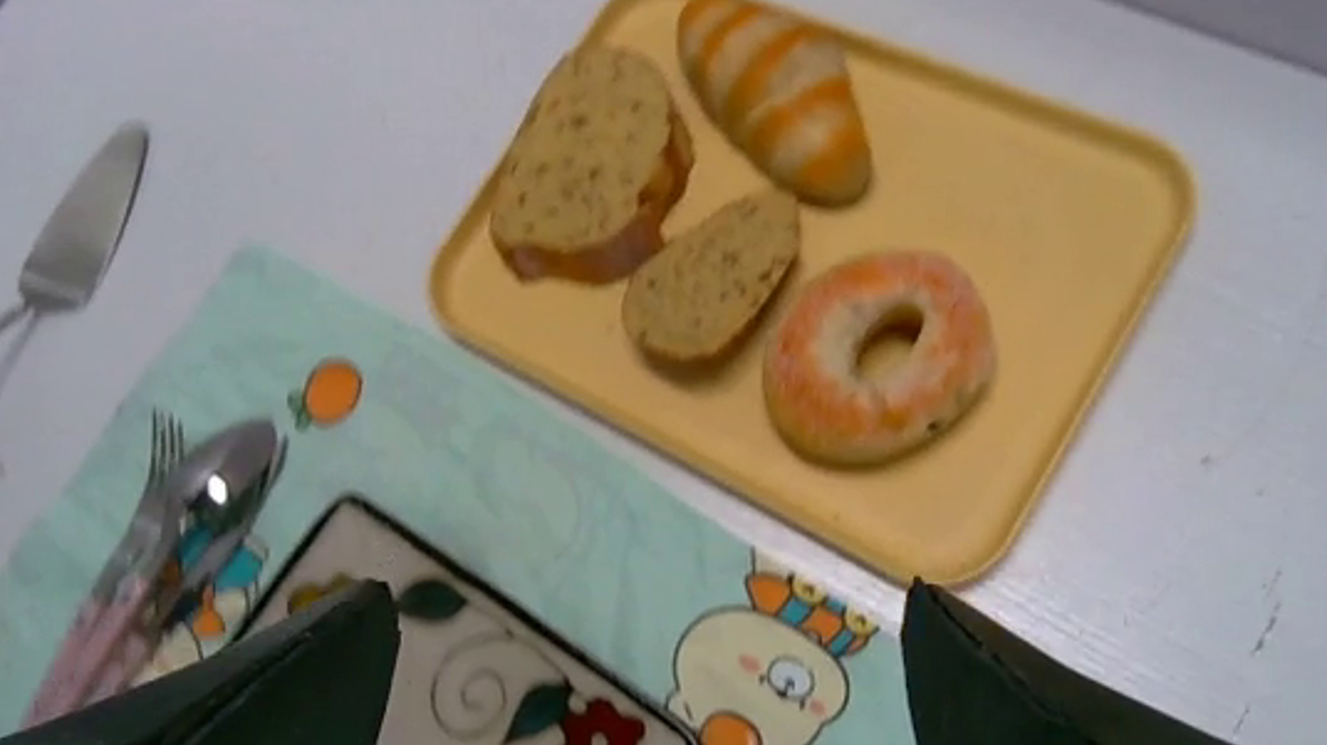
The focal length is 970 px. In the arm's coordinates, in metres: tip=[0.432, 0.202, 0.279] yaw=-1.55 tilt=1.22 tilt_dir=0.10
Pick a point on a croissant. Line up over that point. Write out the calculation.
Croissant: pixel (768, 75)
Where the gripper would land: (821, 740)
Gap right in the image ≈ -0.007 m
Gap up in the image ≈ 0.288 m
Image right, in the arm's axes = (cos(yaw), sin(yaw)) = (cos(-1.55), sin(-1.55)) = (0.021, -1.000)
Image up, in the arm's axes = (-sin(yaw), cos(yaw)) = (1.000, 0.021)
Move = gap right · image right + gap up · image up = -0.007 · (0.021, -1.000) + 0.288 · (1.000, 0.021) = (0.288, 0.013) m
New position = tip + move = (0.432, 0.202) + (0.288, 0.013) = (0.720, 0.215) m
Distance to move = √(0.288² + 0.013²) = 0.288 m
Lined up already (within 0.02 m)? 0.288 ≥ 0.02, so no
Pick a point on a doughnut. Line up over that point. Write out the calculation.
Doughnut: pixel (845, 419)
Where the gripper would land: (821, 740)
Gap right in the image ≈ 0.019 m
Gap up in the image ≈ 0.122 m
Image right, in the arm's axes = (cos(yaw), sin(yaw)) = (cos(-1.55), sin(-1.55)) = (0.021, -1.000)
Image up, in the arm's axes = (-sin(yaw), cos(yaw)) = (1.000, 0.021)
Move = gap right · image right + gap up · image up = 0.019 · (0.021, -1.000) + 0.122 · (1.000, 0.021) = (0.122, -0.016) m
New position = tip + move = (0.432, 0.202) + (0.122, -0.016) = (0.554, 0.186) m
Distance to move = √(0.122² + (-0.016)²) = 0.123 m
Lined up already (within 0.02 m)? 0.123 ≥ 0.02, so no
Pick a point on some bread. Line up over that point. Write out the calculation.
Bread: pixel (597, 162)
Where the gripper would land: (821, 740)
Gap right in the image ≈ -0.092 m
Gap up in the image ≈ 0.264 m
Image right, in the arm's axes = (cos(yaw), sin(yaw)) = (cos(-1.55), sin(-1.55)) = (0.021, -1.000)
Image up, in the arm's axes = (-sin(yaw), cos(yaw)) = (1.000, 0.021)
Move = gap right · image right + gap up · image up = -0.092 · (0.021, -1.000) + 0.264 · (1.000, 0.021) = (0.262, 0.098) m
New position = tip + move = (0.432, 0.202) + (0.262, 0.098) = (0.694, 0.300) m
Distance to move = √(0.262² + 0.098²) = 0.280 m
Lined up already (within 0.02 m)? 0.280 ≥ 0.02, so no
